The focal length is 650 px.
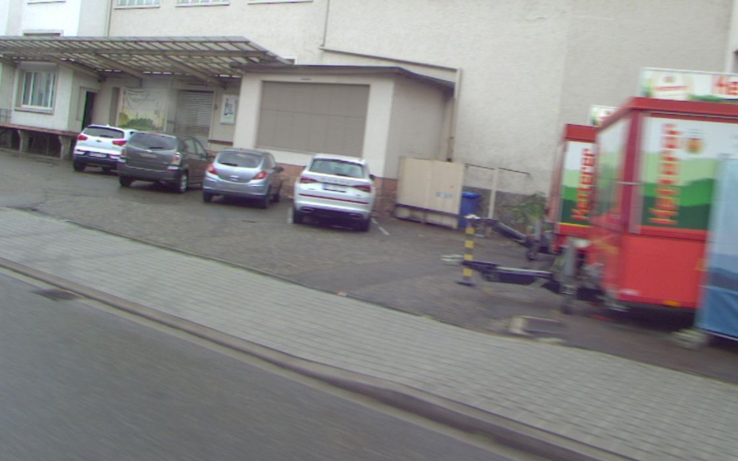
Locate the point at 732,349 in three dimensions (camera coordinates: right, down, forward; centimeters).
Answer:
(403, 127, 697)

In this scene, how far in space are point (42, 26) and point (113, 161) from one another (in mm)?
17131

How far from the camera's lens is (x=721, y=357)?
21.3ft

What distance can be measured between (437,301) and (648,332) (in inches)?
100.0

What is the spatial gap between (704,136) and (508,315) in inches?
117

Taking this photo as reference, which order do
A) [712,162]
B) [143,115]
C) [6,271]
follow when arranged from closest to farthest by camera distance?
[712,162]
[6,271]
[143,115]

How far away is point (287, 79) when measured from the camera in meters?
21.5

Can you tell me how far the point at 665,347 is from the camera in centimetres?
676

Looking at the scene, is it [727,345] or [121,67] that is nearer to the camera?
[727,345]

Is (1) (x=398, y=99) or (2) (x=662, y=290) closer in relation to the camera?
(2) (x=662, y=290)

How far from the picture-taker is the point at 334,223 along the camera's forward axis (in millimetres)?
17131

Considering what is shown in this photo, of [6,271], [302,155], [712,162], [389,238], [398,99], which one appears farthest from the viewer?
[302,155]

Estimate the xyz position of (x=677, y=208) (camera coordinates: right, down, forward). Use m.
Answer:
(3.36, -0.23, 6.80)

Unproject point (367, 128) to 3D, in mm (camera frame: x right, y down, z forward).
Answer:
(-37, -2979, 19509)

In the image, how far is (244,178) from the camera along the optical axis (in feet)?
55.8

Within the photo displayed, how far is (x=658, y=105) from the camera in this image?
22.3 ft

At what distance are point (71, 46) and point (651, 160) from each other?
1079 inches

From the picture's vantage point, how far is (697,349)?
659 cm

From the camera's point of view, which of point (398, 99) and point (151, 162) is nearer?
point (151, 162)

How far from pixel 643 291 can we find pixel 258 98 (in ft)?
57.8

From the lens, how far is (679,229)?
6813mm

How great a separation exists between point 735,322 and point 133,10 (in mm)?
32022

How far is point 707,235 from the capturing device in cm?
678
